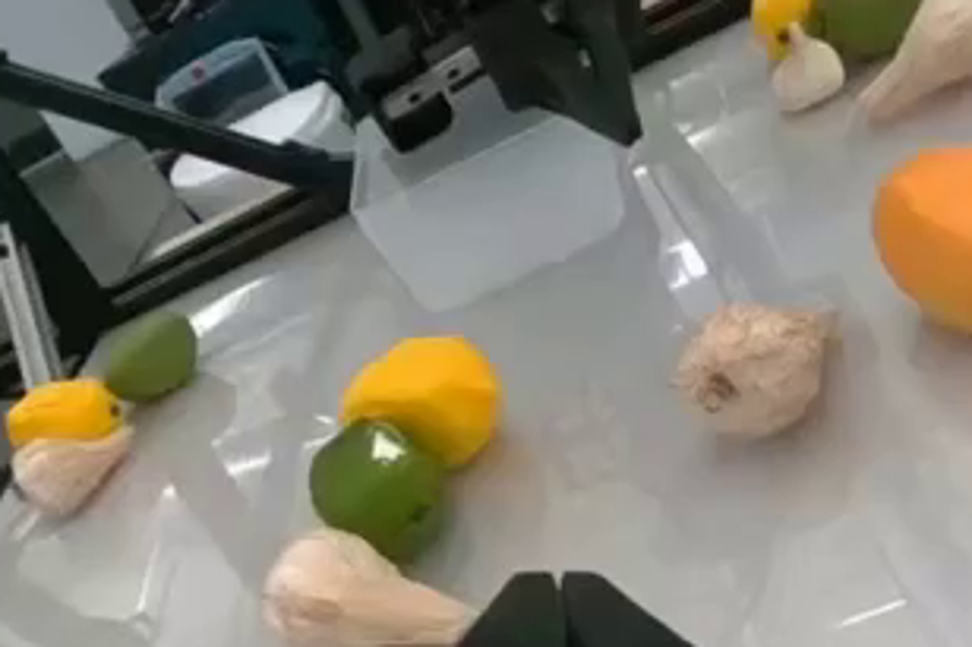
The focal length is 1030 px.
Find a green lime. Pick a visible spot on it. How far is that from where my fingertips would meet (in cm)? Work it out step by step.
Where the fingertips would meet: at (571, 608), depth ≈ 10.9 cm
Green lime: at (377, 474), depth ≈ 34.5 cm
Ahead = object depth − fingertip depth = 34.5 − 10.9 = 23.6 cm
Right of the fingertips ≈ -4.2 cm
Down from the fingertips ≈ -0.4 cm
Straight-line distance = √(ahead² + right² + down²) = √(23.6² + (-4.2)² + (-0.4)²) = 24.0 cm
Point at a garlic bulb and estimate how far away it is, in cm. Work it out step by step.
Location: (61, 468)
Opposite edges: (17, 484), (114, 466)
Span in pixels = √((114 − 17)² + (484 − 466)²) = 99 px
Real span ≈ 4.6 cm
Distance from the camera = focal length × real span / span in pixels = 1030 × 4.6 / 99 = 47.9 cm
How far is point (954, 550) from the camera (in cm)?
25.6
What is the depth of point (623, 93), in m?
0.410
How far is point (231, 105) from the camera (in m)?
2.579
